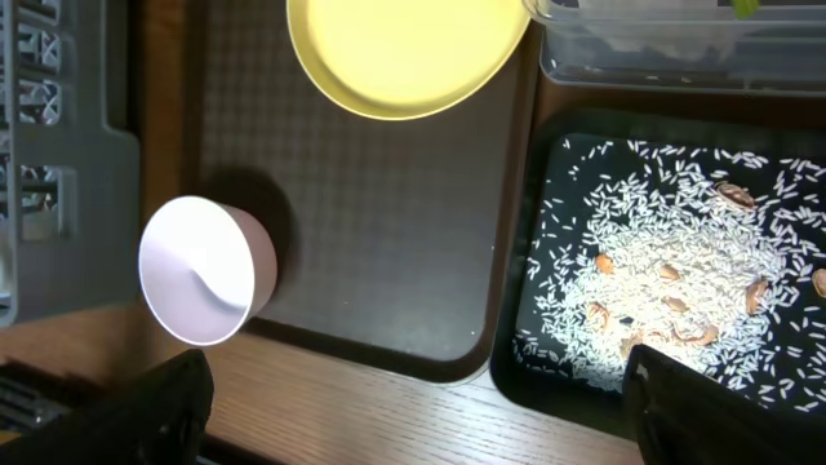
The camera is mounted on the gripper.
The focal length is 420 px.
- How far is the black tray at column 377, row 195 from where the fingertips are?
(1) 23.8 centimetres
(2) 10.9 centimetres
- 1
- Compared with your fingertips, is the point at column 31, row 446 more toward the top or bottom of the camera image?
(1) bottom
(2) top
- 1
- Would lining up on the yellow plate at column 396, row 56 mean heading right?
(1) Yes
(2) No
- 2
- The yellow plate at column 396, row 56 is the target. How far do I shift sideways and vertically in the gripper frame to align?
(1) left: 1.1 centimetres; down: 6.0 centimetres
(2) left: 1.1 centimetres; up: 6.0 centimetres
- 2
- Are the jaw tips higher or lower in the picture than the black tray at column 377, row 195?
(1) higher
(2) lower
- 2
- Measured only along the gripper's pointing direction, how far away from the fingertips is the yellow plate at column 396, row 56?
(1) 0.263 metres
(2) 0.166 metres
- 1
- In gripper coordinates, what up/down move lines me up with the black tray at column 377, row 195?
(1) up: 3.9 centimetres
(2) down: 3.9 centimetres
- 2
